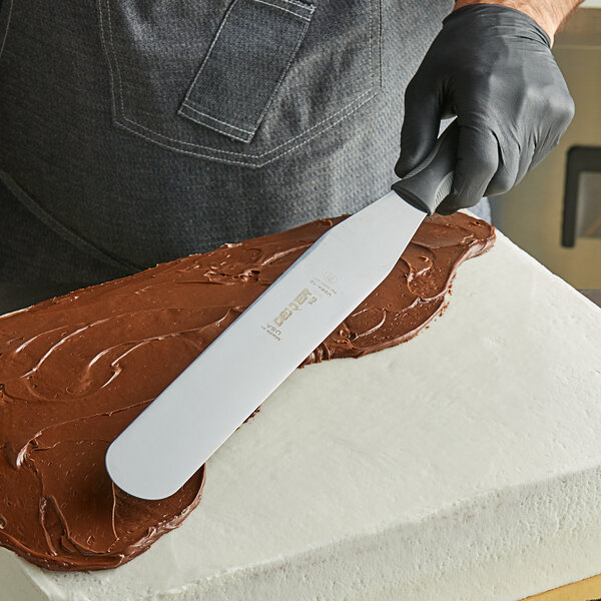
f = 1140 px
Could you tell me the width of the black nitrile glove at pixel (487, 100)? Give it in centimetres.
11.3 centimetres
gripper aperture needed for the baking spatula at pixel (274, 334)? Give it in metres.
0.044 metres
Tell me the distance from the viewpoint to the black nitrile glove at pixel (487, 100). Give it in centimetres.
76.5 centimetres
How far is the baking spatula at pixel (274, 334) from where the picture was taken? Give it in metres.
0.673 metres
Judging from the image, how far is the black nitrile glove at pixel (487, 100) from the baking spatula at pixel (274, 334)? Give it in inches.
9.0 inches
